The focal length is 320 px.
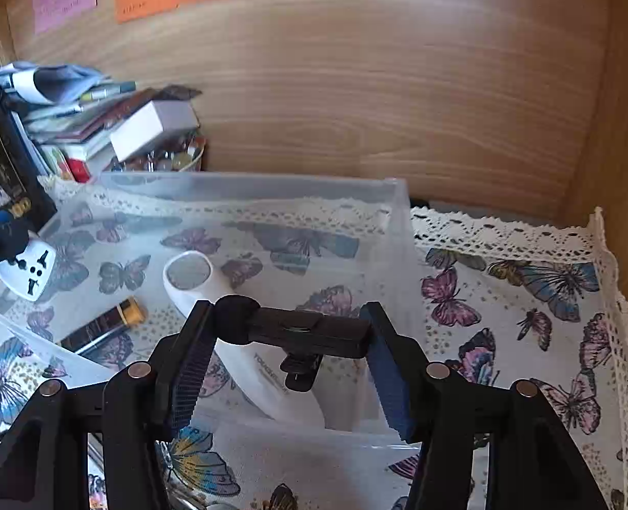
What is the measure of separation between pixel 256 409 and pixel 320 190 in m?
0.15

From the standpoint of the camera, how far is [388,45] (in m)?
0.23

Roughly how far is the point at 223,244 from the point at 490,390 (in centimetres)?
23.7

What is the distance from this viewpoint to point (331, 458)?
0.488 ft

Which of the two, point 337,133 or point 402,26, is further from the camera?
point 337,133

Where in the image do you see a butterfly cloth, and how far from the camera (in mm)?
(524, 303), 212 mm

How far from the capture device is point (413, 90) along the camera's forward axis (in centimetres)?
25.7

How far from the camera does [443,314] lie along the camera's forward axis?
21.2 centimetres

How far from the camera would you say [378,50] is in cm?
23.8

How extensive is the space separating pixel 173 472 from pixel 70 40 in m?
0.49

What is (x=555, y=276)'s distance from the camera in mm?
220

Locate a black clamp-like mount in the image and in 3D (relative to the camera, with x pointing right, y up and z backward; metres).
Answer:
(294, 334), at (-0.006, -0.027, -0.107)

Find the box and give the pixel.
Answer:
(399, 220)

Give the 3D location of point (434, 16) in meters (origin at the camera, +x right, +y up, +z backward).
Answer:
(0.110, 0.201, -0.201)

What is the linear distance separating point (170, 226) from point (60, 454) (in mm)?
266

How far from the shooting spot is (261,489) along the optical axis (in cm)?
13.5

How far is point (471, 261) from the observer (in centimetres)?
24.5

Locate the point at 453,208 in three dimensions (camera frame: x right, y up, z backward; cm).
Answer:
(14.9, 4.7, -31.2)

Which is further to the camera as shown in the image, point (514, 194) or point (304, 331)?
point (514, 194)

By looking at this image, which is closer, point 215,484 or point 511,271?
point 215,484
